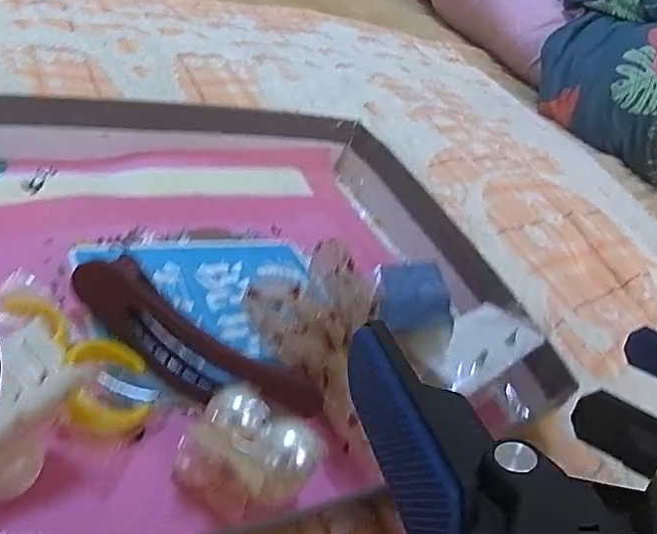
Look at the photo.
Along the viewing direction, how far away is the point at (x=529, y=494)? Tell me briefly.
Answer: Approximately 79 millimetres.
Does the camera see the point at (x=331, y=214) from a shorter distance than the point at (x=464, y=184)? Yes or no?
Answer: yes
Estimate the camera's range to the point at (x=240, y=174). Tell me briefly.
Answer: The depth is 360 millimetres.
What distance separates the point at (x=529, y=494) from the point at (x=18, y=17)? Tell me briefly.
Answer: Straight line: 470 millimetres.
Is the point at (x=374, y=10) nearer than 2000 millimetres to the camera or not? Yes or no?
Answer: yes
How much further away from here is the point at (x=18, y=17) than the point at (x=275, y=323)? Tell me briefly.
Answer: Just about 164 millimetres.
